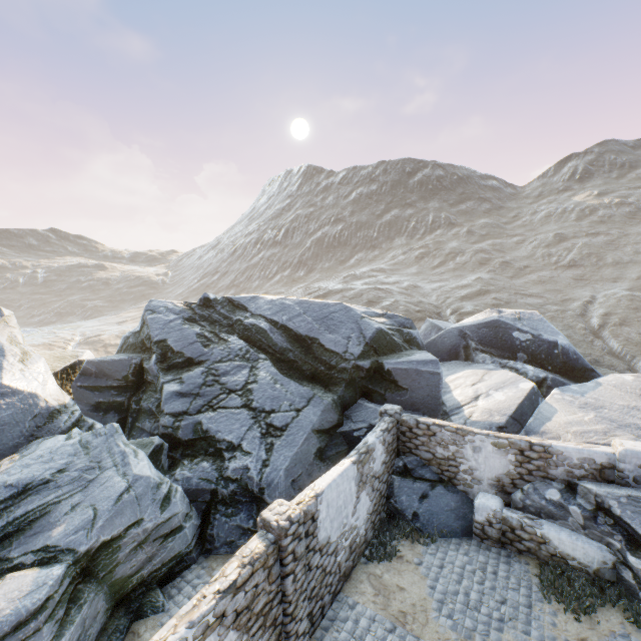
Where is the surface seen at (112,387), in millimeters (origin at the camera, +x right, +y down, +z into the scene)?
(-9509, 3047, 14664)

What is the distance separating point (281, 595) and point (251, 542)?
4.26 feet

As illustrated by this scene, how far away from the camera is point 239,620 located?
5301mm

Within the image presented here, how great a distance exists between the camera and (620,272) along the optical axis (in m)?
41.5

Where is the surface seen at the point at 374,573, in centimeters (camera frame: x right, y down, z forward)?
(143, 675, 855)

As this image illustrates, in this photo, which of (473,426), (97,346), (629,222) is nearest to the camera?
(473,426)

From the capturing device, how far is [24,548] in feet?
22.7

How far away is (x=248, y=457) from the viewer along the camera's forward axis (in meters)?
9.95

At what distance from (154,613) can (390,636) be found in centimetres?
557

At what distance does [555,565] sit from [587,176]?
9929cm

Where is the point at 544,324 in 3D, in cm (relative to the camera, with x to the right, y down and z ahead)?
(1239, 19, 1773)

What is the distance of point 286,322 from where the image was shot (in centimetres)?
1528

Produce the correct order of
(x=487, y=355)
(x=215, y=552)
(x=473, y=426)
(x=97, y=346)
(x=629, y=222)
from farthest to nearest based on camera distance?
(x=97, y=346)
(x=629, y=222)
(x=487, y=355)
(x=473, y=426)
(x=215, y=552)

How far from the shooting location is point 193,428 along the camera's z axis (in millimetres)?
10914

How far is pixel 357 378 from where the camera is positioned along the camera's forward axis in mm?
13484

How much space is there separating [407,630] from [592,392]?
11.5 meters

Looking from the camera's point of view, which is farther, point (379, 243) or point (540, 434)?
point (379, 243)

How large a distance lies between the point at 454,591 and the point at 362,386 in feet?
23.1

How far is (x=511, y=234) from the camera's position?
6456cm

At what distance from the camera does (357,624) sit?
730 cm

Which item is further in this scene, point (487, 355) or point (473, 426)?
point (487, 355)

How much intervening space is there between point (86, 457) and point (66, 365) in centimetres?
804

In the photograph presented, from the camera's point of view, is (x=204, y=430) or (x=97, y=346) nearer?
(x=204, y=430)
